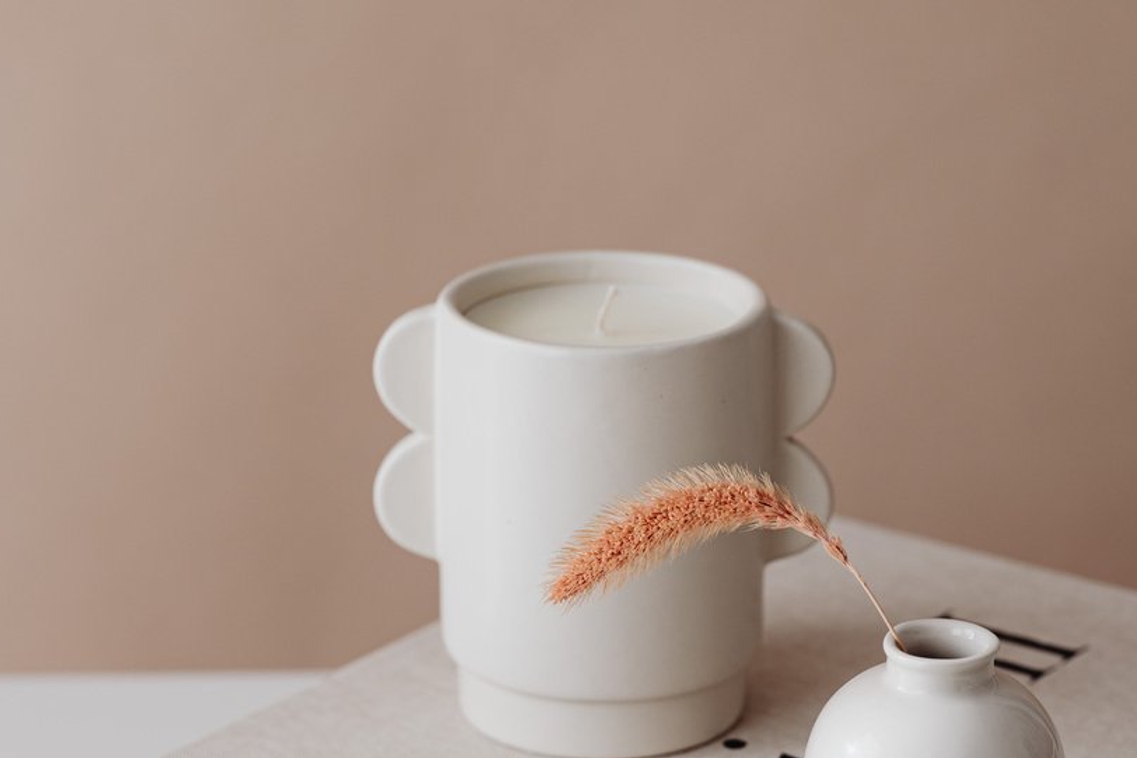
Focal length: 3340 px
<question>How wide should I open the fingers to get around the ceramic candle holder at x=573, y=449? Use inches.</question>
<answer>4.7 in.</answer>
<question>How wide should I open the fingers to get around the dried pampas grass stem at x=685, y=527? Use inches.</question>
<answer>0.7 in.</answer>
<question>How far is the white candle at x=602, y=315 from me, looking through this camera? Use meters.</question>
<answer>0.880 m.</answer>
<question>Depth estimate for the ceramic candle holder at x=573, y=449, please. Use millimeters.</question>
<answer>852 mm.</answer>
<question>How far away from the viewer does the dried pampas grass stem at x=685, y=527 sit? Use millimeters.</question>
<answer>799 mm.</answer>
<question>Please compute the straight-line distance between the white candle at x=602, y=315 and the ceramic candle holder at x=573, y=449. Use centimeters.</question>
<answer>4.7 cm.</answer>
